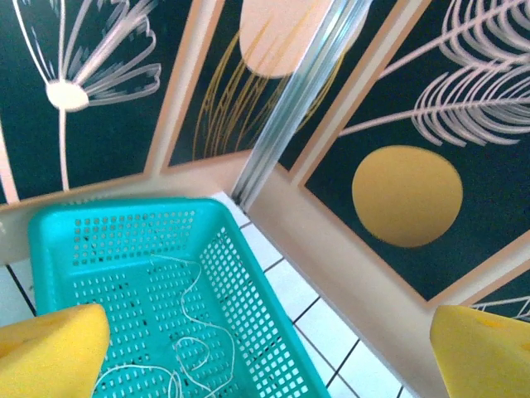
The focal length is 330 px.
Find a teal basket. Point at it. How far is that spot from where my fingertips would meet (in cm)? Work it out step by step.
Where the fingertips would meet: pixel (268, 320), depth: about 9.4 cm
Teal basket: pixel (248, 307), depth: about 45.6 cm
Forward = object depth - fingertip depth = 45.6 - 9.4 = 36.2 cm
Right of the fingertips: about -2.2 cm
Down from the fingertips: about 11.4 cm
Straight-line distance = sqrt(forward^2 + right^2 + down^2) = sqrt(36.2^2 + (-2.2)^2 + 11.4^2) = 38.0 cm
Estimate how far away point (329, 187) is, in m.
0.633
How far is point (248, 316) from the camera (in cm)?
45.5
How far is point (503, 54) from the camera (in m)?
0.421
